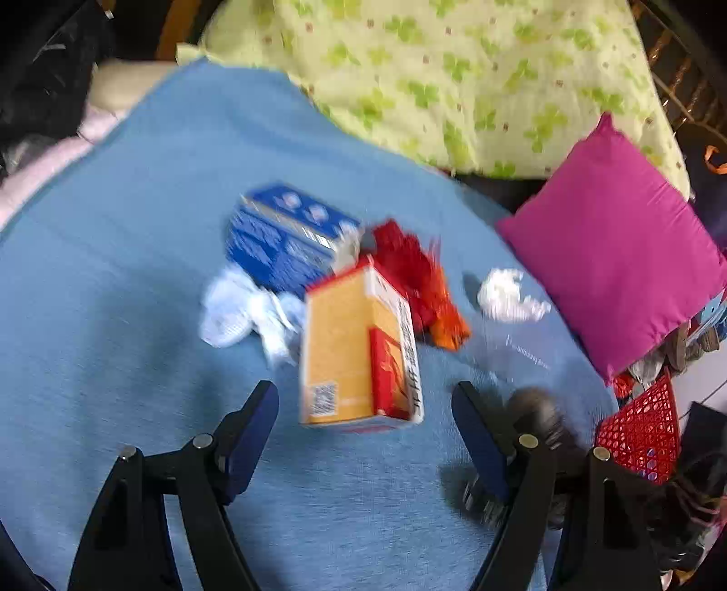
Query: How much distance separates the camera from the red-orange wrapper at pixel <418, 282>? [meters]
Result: 0.20 meters
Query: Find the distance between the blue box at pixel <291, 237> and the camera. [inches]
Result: 7 inches
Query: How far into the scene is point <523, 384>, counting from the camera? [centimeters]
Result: 24 centimeters
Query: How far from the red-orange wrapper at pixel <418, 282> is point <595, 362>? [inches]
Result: 16 inches
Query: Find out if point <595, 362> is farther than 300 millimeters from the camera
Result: yes
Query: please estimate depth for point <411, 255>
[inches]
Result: 9 inches
